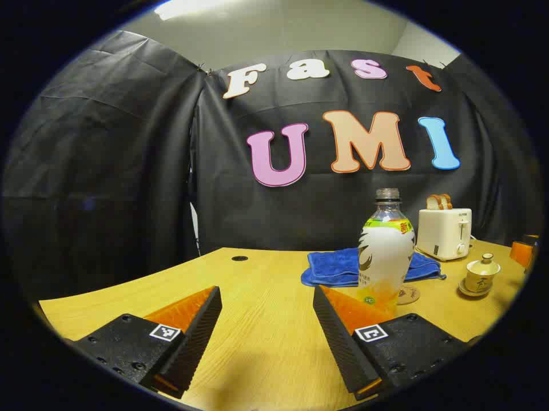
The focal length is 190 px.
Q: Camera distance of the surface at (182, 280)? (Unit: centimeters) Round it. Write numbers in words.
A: Thirty-eight centimetres.
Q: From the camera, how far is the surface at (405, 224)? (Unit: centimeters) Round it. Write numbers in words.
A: Fifteen centimetres.
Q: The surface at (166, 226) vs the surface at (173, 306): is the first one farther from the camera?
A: Yep.
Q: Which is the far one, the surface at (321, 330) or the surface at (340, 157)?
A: The surface at (340, 157).
